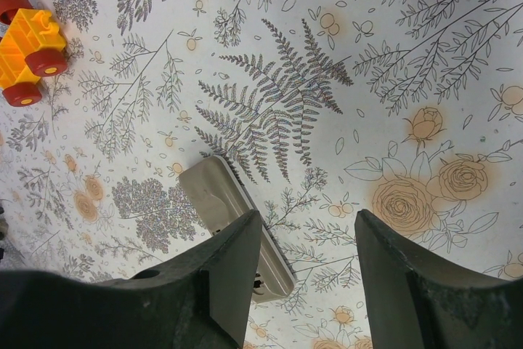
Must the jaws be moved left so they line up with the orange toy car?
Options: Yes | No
Yes
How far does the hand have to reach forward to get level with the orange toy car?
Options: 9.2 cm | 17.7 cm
17.7 cm
